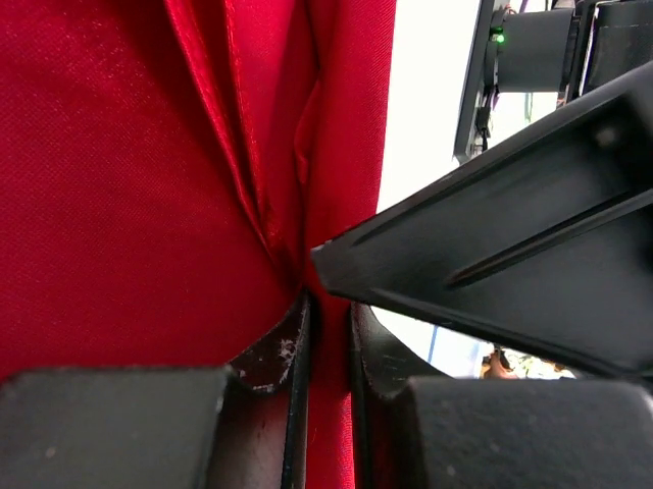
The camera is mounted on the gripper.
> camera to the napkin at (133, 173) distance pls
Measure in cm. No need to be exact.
9 cm.
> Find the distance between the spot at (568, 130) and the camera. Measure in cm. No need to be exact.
8 cm.
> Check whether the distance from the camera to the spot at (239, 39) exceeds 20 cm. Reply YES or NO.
NO.
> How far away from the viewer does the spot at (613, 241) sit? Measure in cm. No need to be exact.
9 cm.
